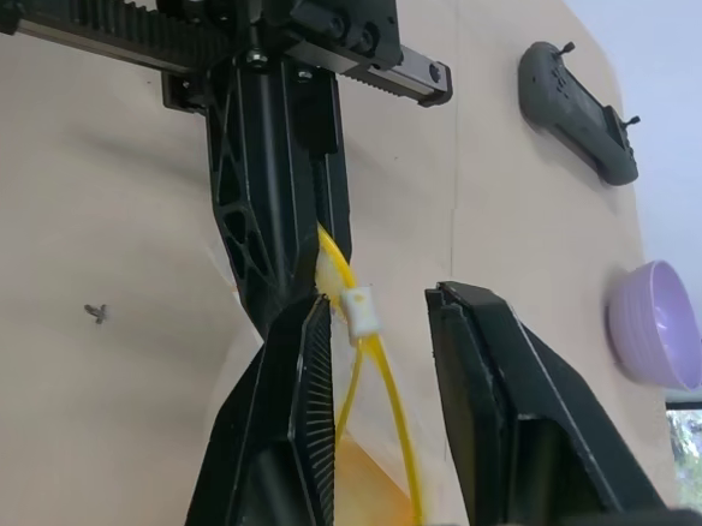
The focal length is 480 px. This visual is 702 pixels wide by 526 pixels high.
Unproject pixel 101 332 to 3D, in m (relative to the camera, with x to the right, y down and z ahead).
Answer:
(-0.088, 0.024, 0.165)

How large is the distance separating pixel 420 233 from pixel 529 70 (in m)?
0.254

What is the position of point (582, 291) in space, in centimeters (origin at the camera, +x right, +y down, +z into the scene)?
(20.1, 2.4, 41.9)

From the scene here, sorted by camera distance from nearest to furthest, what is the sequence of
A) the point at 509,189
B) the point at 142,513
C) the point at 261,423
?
the point at 261,423
the point at 142,513
the point at 509,189

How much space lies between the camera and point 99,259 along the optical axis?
0.171 m

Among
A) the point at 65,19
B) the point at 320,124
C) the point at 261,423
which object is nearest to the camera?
the point at 261,423

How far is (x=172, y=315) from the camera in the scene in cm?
18.3

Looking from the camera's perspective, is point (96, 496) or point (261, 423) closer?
point (261, 423)

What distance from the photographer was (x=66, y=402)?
0.152m

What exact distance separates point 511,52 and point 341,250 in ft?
1.404

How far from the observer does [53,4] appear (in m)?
0.093

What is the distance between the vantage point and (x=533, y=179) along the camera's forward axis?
1.368 ft

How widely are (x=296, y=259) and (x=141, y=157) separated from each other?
11.7 cm

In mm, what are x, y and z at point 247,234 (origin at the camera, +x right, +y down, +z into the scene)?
(-24, -7, 112)

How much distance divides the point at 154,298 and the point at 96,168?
54 millimetres

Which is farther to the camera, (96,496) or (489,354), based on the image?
(96,496)

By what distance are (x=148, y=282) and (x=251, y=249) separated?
8.8 cm

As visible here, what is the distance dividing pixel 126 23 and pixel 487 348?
0.101m

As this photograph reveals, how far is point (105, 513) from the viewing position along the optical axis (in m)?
0.151

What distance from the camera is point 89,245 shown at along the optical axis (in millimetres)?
170

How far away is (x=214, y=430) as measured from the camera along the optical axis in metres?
0.066

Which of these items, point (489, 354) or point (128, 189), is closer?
point (489, 354)

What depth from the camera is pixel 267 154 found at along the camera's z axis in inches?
4.34
